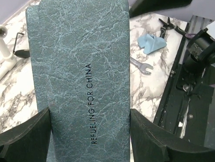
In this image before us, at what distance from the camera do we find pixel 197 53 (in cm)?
51.1

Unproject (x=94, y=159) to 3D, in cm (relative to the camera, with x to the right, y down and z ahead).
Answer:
(-1.1, 6.5, 13.8)

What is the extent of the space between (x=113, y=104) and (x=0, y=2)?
2.636 ft

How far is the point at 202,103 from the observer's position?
1.773 feet

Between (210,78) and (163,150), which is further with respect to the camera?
(210,78)

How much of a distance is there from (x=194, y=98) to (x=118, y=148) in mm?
488

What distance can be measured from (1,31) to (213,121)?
0.664 metres

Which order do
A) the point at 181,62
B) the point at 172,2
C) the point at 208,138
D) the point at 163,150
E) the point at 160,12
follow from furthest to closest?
the point at 160,12
the point at 181,62
the point at 208,138
the point at 172,2
the point at 163,150

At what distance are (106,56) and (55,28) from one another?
4.2 cm

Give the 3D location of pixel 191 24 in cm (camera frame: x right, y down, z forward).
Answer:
(35.6, -24.1, 75.7)

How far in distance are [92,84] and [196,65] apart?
52.1 cm

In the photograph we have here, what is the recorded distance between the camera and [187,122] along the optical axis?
503 mm

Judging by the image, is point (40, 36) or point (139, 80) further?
point (139, 80)

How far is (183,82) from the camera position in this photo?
57.7 centimetres

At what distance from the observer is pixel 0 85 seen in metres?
0.554

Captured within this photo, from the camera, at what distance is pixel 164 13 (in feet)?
2.685

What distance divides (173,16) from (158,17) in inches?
3.42

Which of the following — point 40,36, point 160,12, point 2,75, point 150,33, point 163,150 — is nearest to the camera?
point 163,150

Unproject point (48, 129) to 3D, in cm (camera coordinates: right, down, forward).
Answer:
(-4.5, 3.6, 12.6)

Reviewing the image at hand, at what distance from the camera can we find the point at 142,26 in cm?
74.2

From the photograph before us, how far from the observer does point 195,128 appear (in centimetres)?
49.3

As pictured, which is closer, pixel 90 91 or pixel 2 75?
pixel 90 91

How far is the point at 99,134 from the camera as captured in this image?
0.444 ft
